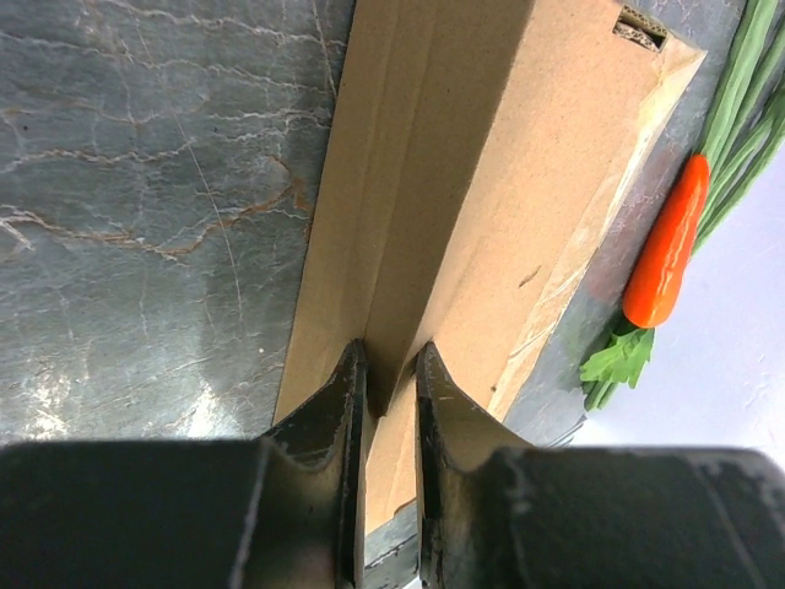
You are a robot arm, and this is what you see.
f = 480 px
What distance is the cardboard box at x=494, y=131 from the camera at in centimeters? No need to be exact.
9 cm
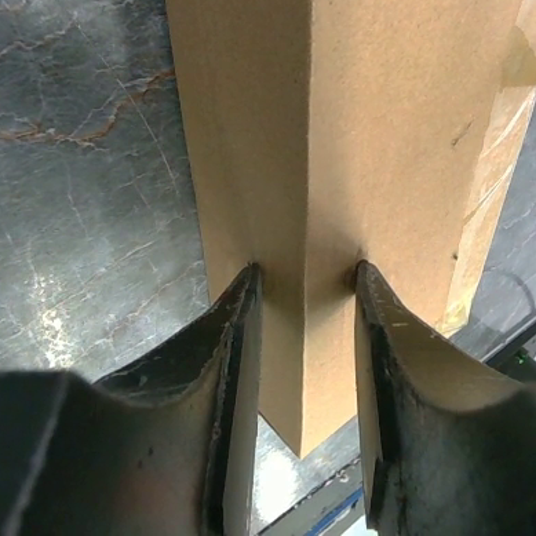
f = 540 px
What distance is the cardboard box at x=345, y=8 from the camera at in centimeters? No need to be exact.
9 cm
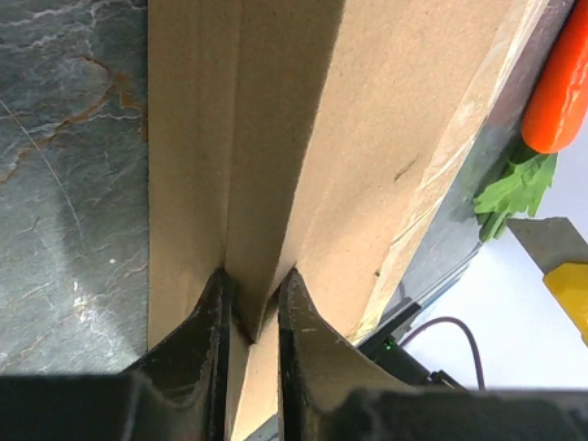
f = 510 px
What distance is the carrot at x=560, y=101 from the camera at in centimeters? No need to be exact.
39 cm
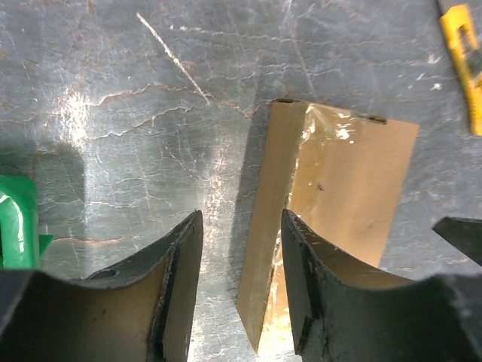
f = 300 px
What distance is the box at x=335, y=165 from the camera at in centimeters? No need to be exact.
19 cm
